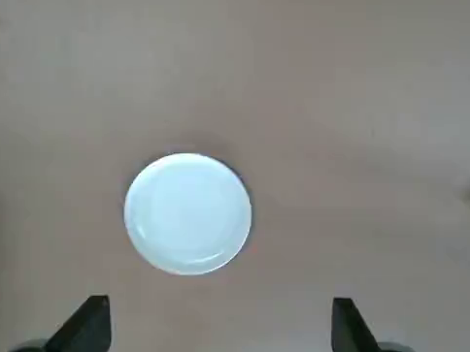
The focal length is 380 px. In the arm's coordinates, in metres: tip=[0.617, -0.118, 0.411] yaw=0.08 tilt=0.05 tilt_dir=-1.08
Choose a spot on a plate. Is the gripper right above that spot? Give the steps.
Plate: at (188, 214)
Spot straight below the gripper: (236, 167)
Error right in the image ≈ -0.072 m
Error up in the image ≈ -0.070 m
Image right, in the arm's axes = (cos(yaw), sin(yaw)) = (cos(0.08), sin(0.08)) = (0.997, 0.080)
Image up, in the arm's axes = (-sin(yaw), cos(yaw)) = (-0.080, 0.997)
Move = error right × image right + error up × image up = -0.072 × (0.997, 0.080) + (-0.070) × (-0.080, 0.997) = (-0.066, -0.076) m
Target = tip + move = (0.617, -0.118) + (-0.066, -0.076) = (0.551, -0.194) m
Distance to move = √((-0.066)² + (-0.076)²) = 0.101 m
Lined up (within 0.02 m)? 0.101 ≥ 0.02, so no
